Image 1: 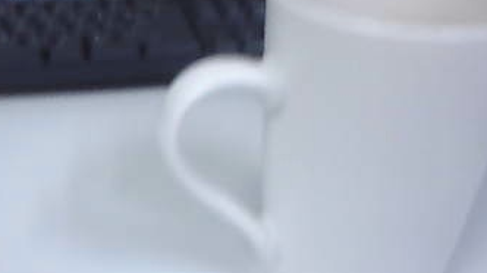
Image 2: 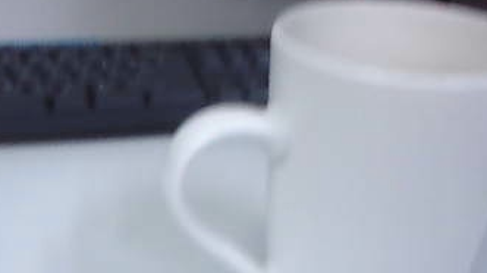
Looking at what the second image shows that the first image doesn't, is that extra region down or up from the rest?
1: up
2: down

1

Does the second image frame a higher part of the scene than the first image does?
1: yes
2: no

1

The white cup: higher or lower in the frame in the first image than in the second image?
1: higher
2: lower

1

